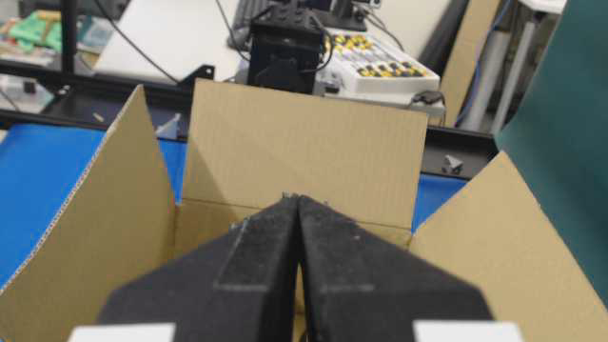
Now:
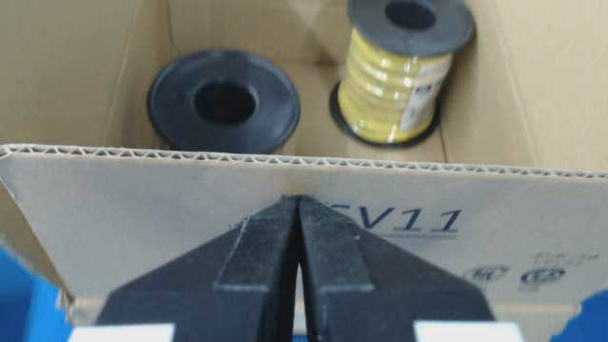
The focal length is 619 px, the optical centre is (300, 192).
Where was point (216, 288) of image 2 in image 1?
on the gripper
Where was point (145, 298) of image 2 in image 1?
on the gripper
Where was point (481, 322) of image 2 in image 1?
on the gripper
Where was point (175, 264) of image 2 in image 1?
on the gripper
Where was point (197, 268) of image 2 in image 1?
on the gripper
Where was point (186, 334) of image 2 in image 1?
on the gripper
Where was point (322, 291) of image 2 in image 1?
on the gripper
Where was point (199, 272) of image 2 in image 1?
on the gripper
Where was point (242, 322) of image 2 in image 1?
on the gripper
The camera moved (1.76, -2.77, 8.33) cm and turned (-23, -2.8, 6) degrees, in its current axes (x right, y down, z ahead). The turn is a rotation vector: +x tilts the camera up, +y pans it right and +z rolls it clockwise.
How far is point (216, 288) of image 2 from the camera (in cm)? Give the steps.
Same point in image 1: it moves with the camera, so can't triangulate
Depth ≈ 9.8 cm
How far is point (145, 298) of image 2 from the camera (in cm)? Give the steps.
Same point in image 1: it moves with the camera, so can't triangulate
Depth ≈ 9.4 cm
